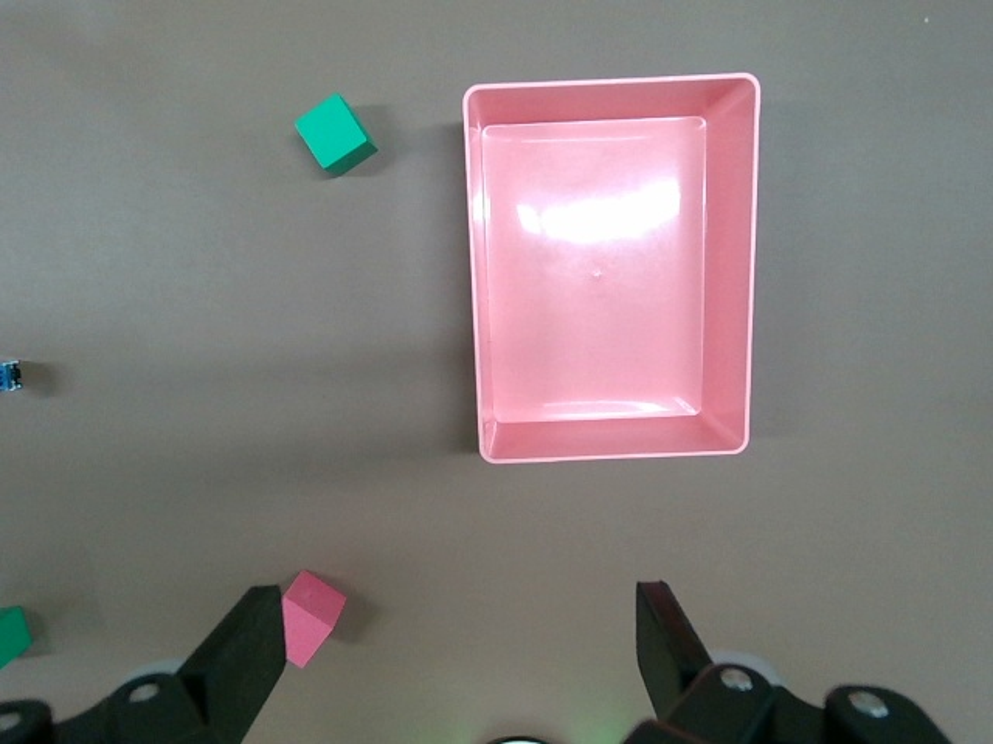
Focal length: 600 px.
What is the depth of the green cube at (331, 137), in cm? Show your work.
Physical size ≈ 4.9 cm
Opposite edges: (312, 151), (357, 121)
Size in pixels = √((357 − 312)² + (151 − 121)²) = 54 px
Distance = focal length × physical size ÷ size in pixels = 600 × 4.9 ÷ 54 = 54.4 cm
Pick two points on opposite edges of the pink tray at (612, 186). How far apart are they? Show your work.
Physical size ≈ 32.1 cm
Opposite edges: (610, 81), (625, 456)
Size in pixels = √((625 − 610)² + (456 − 81)²) = 375 px
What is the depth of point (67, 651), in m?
0.692
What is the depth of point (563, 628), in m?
0.677
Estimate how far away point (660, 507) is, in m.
0.648
